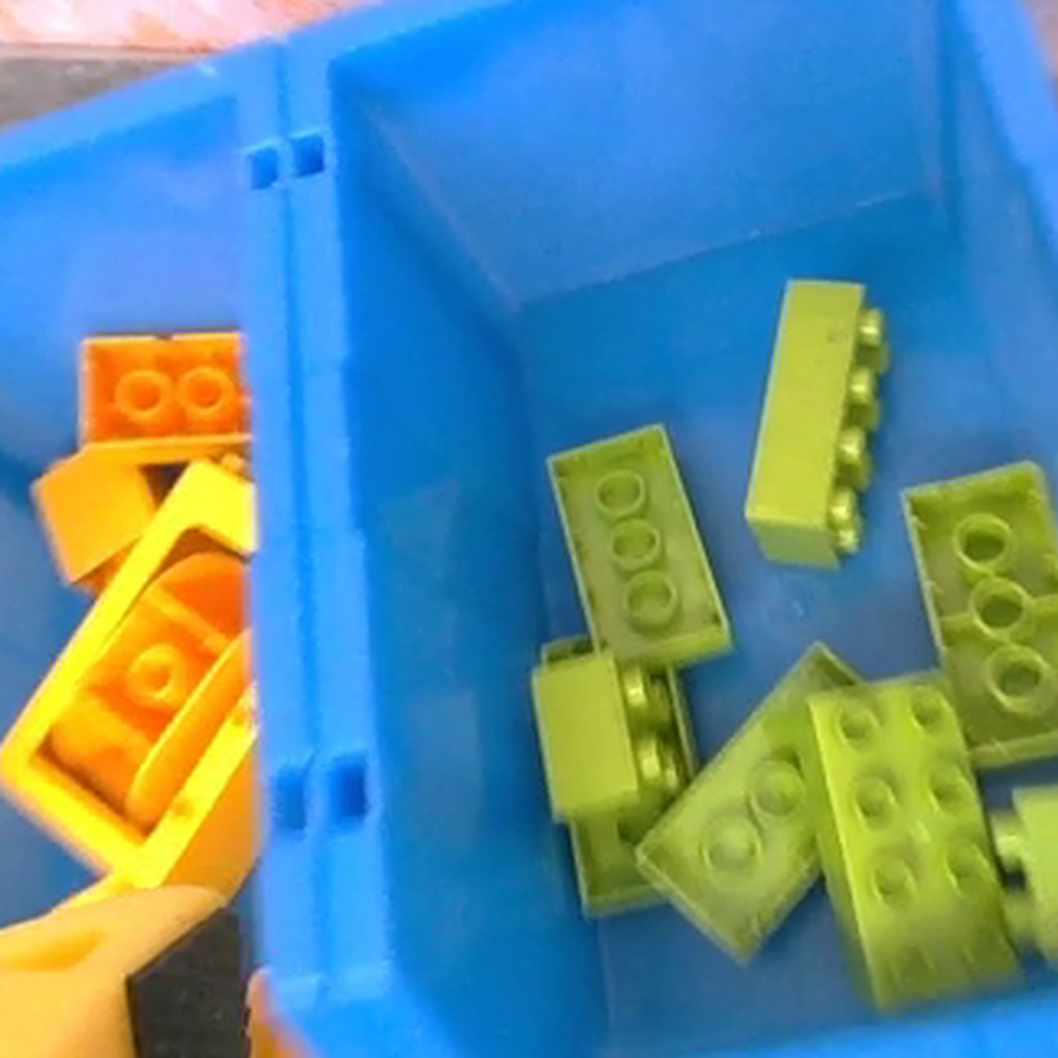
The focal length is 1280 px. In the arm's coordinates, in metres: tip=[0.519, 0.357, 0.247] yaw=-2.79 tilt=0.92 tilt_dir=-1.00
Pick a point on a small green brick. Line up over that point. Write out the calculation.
Small green brick: at (994, 573)
Going straight down, the gripper lands at: (897, 1014)
Error right in the image: about 0.026 m
Error up in the image: about 0.093 m
Image right, in the arm's axes = (cos(yaw), sin(yaw)) = (cos(-2.79), sin(-2.79)) = (-0.939, -0.344)
Image up, in the arm's axes = (-sin(yaw), cos(yaw)) = (0.344, -0.939)
Move = error right * image right + error up * image up = 0.026 * (-0.939, -0.344) + 0.093 * (0.344, -0.939) = (0.008, -0.096) m
Goal = tip + move = (0.519, 0.357) + (0.008, -0.096) = (0.527, 0.261) m
Length of the move = sqrt(0.008^2 + (-0.096)^2) = 0.096 m
Lined up before moving (within 0.02 m)? 0.096 >= 0.02, so no
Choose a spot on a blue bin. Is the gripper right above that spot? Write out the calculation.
Blue bin: at (501, 213)
Going straight down, the gripper lands at: (897, 1014)
Error right in the image: about -0.088 m
Error up in the image: about 0.194 m
Image right, in the arm's axes = (cos(yaw), sin(yaw)) = (cos(-2.79), sin(-2.79)) = (-0.939, -0.344)
Image up, in the arm's axes = (-sin(yaw), cos(yaw)) = (0.344, -0.939)
Move = error right * image right + error up * image up = -0.088 * (-0.939, -0.344) + 0.194 * (0.344, -0.939) = (0.149, -0.152) m
Goal = tip + move = (0.519, 0.357) + (0.149, -0.152) = (0.668, 0.205) m
Length of the move = sqrt(0.149^2 + (-0.152)^2) = 0.213 m
Lined up (within 0.02 m)? 0.213 >= 0.02, so no
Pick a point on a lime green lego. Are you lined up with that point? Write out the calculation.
Lime green lego: at (814, 462)
Going straight down, the gripper lands at: (897, 1014)
Error right in the image: about -0.013 m
Error up in the image: about 0.120 m
Image right, in the arm's axes = (cos(yaw), sin(yaw)) = (cos(-2.79), sin(-2.79)) = (-0.939, -0.344)
Image up, in the arm's axes = (-sin(yaw), cos(yaw)) = (0.344, -0.939)
Move = error right * image right + error up * image up = -0.013 * (-0.939, -0.344) + 0.120 * (0.344, -0.939) = (0.053, -0.108) m
Goal = tip + move = (0.519, 0.357) + (0.053, -0.108) = (0.572, 0.249) m
Length of the move = sqrt(0.053^2 + (-0.108)^2) = 0.120 m
Lined up (within 0.02 m)? 0.120 >= 0.02, so no
